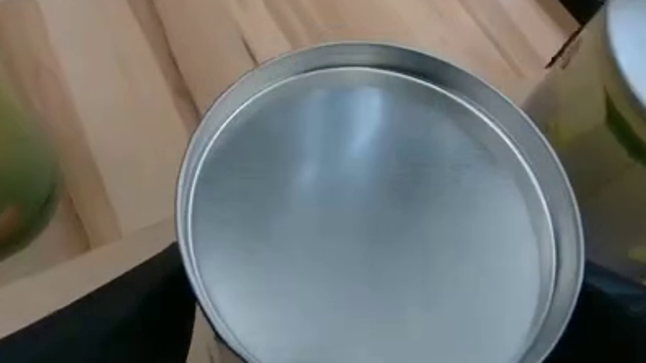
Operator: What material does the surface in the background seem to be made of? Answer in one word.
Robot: Wood
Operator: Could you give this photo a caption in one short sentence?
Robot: A round, silvery metal lid or can end seen up close from above.
Operator: Taking depth into account, what's the distance between the can at (x=376, y=253) and the point at (x=469, y=147)? Measure in inches. Format: JSON
Robot: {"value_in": 1.1}
Operator: Please report the distance between the lens and the point at (x=296, y=67). Measure in inches. Format: JSON
Robot: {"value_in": 3.9}
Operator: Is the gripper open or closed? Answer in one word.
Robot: Open
Operator: Where along the depth axis is the point at (x=414, y=223), counting from the camera? Measure in inches. Format: JSON
Robot: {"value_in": 3.5}
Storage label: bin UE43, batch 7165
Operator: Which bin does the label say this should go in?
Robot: Bin UE43
Operator: Let me know the depth of the can at (x=376, y=253). Measure in inches. Format: JSON
Robot: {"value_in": 3.4}
